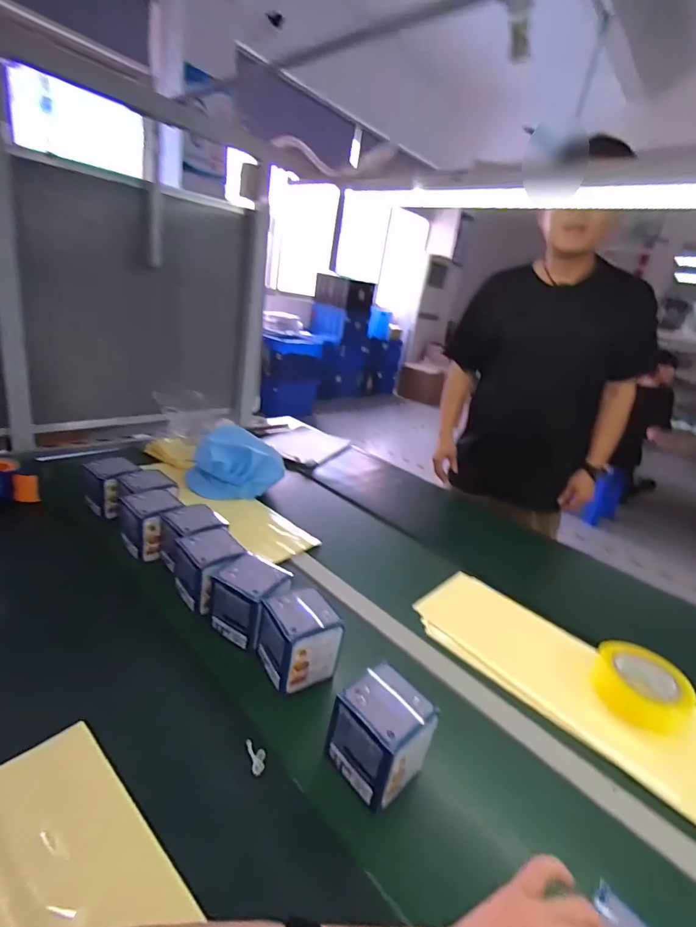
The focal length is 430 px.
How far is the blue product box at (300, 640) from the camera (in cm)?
57.3
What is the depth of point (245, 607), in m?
0.58
